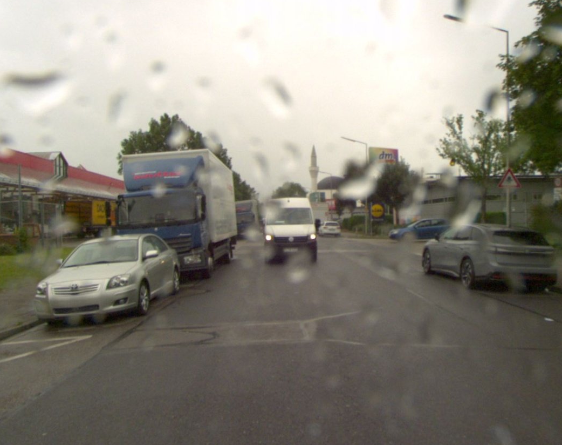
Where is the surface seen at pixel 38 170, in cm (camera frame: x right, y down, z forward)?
(-2635, -567, 5443)

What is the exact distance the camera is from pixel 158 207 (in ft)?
47.2

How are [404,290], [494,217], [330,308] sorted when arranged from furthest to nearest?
[494,217] → [404,290] → [330,308]

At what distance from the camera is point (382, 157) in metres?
47.3

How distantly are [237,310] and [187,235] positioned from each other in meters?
3.88

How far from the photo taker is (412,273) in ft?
49.1

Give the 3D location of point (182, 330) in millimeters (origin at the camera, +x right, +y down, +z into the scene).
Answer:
(-1565, 1739, 7957)

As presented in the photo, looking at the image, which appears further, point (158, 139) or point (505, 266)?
point (158, 139)

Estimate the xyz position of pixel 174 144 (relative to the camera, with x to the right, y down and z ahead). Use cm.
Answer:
(-867, -643, 4090)

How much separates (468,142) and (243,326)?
32058 millimetres

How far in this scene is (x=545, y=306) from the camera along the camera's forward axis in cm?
982

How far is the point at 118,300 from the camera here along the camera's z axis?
26.3ft

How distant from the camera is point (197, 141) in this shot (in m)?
41.6

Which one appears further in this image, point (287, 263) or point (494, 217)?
point (494, 217)

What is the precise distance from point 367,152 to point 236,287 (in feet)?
113

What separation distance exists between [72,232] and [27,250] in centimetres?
2595

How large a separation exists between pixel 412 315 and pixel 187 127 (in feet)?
121

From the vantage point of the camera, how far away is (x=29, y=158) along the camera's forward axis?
53.1 meters

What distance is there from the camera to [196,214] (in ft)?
42.5

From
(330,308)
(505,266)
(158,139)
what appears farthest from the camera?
(158,139)

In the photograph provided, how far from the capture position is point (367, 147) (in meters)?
44.7

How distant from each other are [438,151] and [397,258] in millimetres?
18447

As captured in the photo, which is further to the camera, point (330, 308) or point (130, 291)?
point (330, 308)
